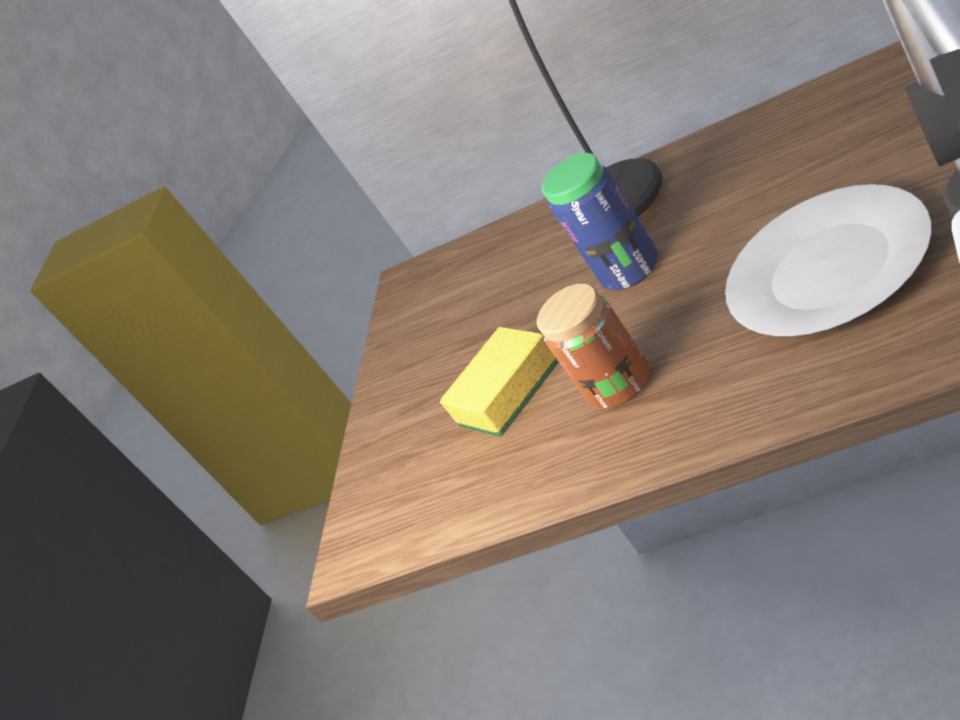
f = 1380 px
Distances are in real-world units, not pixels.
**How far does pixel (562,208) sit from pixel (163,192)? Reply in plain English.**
Looks like 1.35 m.

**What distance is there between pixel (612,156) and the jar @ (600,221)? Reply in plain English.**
About 0.40 m.

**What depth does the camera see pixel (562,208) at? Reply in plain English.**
The depth is 1.40 m.

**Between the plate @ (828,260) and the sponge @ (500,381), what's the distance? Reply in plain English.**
Roughly 0.34 m in a straight line.

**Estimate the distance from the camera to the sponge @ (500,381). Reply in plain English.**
I'd estimate 1.39 m.

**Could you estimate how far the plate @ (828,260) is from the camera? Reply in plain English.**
I'd estimate 1.31 m.

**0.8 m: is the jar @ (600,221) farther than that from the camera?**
yes

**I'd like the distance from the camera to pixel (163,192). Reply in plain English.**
It's 2.56 m away.

